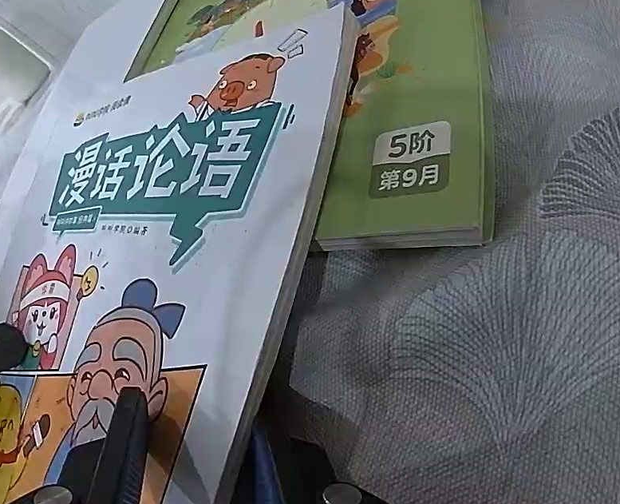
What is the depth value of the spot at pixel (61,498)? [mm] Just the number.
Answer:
66
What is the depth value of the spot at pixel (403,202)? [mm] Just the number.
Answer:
111
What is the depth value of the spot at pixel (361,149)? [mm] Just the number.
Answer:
125
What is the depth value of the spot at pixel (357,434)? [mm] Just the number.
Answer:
101
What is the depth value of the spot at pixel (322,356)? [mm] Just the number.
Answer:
116
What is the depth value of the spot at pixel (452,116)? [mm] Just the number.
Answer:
113
